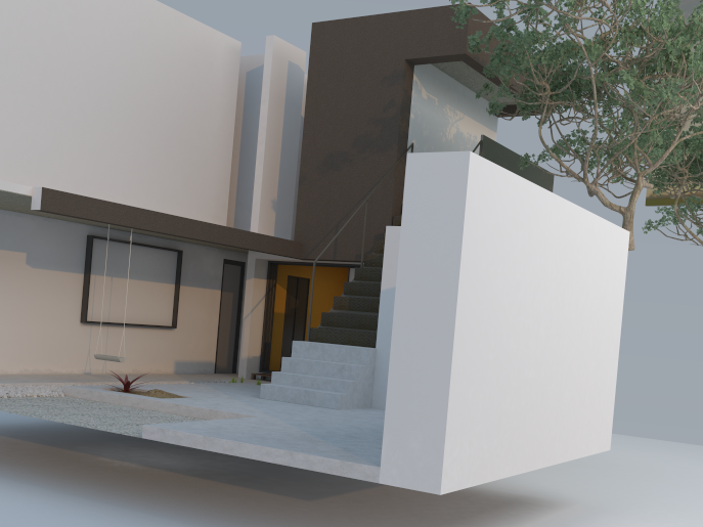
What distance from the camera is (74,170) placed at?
1298 centimetres

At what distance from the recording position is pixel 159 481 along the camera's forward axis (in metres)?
9.01

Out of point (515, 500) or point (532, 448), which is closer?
point (532, 448)

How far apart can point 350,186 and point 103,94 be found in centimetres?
389

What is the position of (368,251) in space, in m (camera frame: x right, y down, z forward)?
(0.26, -0.18, 13.78)

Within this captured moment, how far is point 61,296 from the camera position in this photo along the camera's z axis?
12821 mm

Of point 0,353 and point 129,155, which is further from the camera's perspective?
point 129,155

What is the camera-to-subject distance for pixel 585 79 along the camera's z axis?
38.6 ft

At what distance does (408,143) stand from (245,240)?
295 centimetres

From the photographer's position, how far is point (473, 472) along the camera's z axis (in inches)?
258

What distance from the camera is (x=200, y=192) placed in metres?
15.3

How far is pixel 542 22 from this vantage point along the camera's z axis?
1289 cm

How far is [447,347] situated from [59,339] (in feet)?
26.9

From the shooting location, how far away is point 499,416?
6.94 metres

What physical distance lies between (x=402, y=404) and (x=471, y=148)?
1023cm

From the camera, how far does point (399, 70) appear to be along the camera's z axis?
13826 millimetres

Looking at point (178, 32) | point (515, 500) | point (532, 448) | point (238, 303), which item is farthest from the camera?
point (238, 303)

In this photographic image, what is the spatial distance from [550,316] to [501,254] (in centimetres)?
126

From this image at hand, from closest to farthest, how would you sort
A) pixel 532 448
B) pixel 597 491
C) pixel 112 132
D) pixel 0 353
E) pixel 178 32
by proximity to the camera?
pixel 532 448, pixel 597 491, pixel 0 353, pixel 112 132, pixel 178 32

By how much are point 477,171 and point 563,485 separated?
597cm

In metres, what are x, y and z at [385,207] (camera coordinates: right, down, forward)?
(0.51, -0.84, 13.71)

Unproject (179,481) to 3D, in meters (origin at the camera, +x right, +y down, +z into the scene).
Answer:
(-1.76, 2.23, 9.10)
